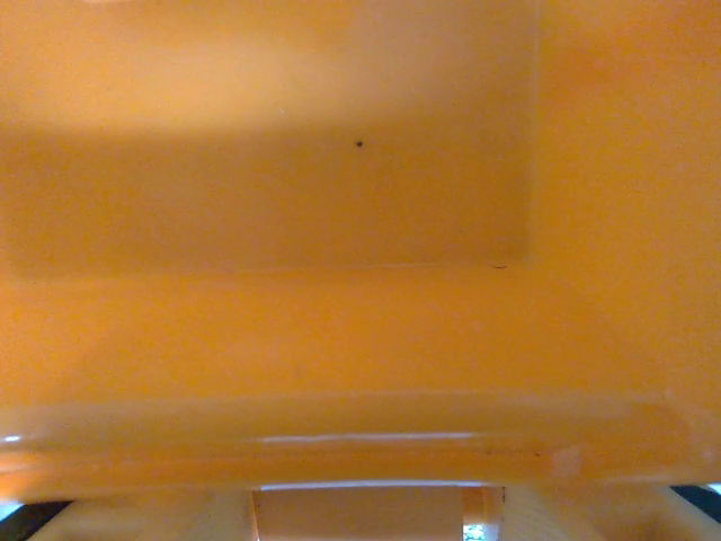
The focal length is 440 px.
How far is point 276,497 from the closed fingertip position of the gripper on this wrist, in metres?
0.022

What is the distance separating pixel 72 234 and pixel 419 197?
0.216 feet

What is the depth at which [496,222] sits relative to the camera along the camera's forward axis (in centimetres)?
8.2

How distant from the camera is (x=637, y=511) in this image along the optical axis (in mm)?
59

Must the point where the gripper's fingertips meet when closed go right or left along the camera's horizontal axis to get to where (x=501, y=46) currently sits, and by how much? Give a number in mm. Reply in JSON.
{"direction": "right", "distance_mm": 23}

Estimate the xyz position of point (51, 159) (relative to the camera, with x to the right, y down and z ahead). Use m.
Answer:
(-0.057, -0.020, 0.080)

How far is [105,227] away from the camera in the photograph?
0.082m

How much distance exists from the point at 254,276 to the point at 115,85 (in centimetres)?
4.1

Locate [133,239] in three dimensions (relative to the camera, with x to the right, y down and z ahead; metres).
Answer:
(-0.044, -0.006, 0.083)

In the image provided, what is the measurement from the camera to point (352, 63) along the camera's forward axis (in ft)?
0.248

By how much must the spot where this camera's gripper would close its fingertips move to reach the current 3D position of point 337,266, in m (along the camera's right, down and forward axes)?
(-0.006, -0.036, -0.010)

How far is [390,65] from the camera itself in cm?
7.6

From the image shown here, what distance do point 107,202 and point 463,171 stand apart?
0.066 metres

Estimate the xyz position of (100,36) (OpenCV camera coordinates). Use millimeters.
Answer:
(-45, -40, 75)

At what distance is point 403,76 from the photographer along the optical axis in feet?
0.250

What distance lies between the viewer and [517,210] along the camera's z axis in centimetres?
8.1

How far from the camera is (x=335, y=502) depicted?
8.5 cm

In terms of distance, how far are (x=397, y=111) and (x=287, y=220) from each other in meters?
0.028

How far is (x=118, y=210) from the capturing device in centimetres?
8.1

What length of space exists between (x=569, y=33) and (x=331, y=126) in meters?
0.044

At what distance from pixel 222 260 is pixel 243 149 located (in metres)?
0.021
